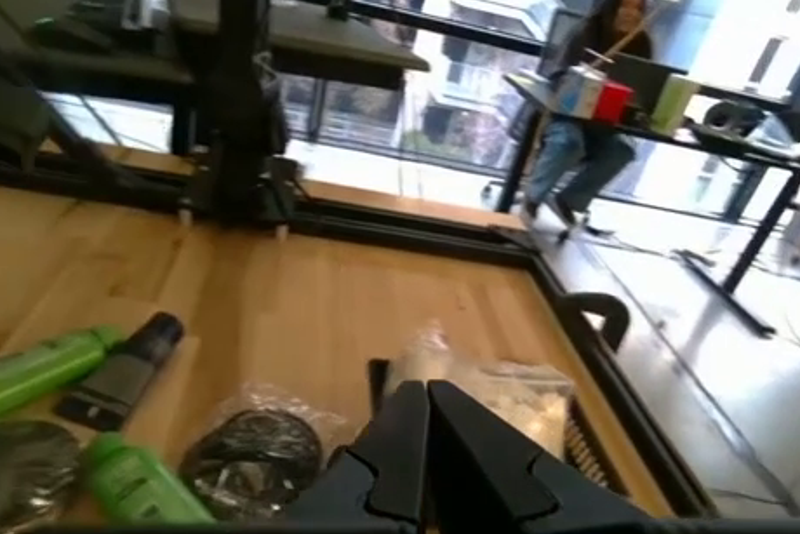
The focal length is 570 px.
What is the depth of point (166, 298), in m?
0.499
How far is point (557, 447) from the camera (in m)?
0.371
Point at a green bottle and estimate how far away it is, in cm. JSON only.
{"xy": [18, 378], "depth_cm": 35.5}
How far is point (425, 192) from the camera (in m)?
3.242
